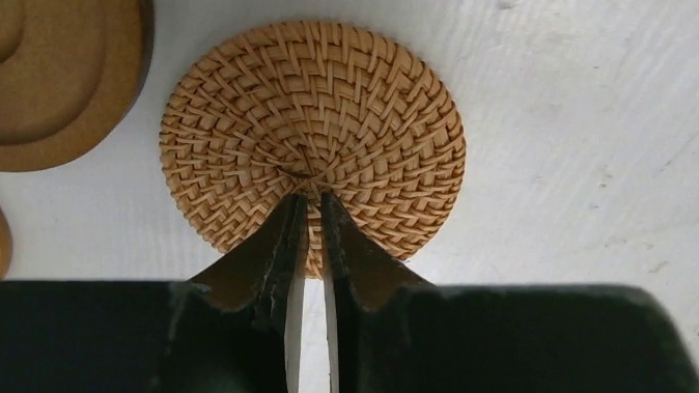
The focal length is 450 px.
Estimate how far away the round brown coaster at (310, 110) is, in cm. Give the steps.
Actual size: about 9.6 cm
Edge pixels: (161, 132), (463, 144)
Apparent size = sqrt((463 - 161)^2 + (144 - 132)^2) = 302 px
Distance = focal length * actual size / apparent size = 450 * 9.6 / 302 = 14.3 cm
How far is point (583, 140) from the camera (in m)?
0.143
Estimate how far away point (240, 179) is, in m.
0.147
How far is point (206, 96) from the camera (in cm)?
13.7
